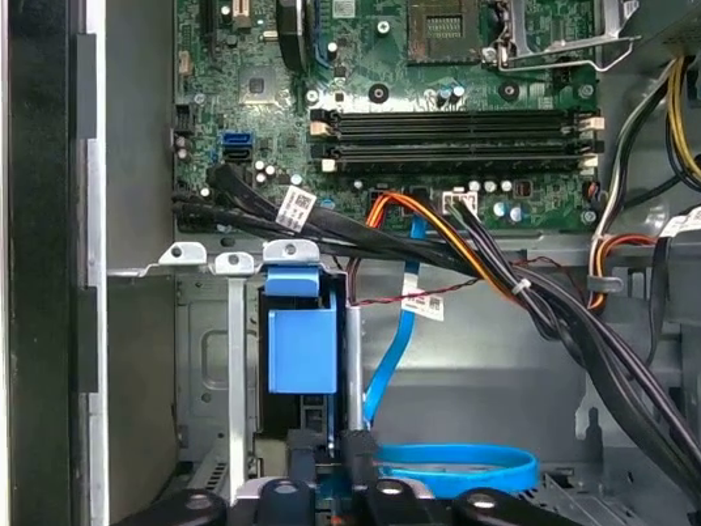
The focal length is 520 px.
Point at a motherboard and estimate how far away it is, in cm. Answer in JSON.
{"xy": [347, 72], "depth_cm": 30.5}
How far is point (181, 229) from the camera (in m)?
0.309
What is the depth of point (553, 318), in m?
0.238
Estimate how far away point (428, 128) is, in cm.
29.2
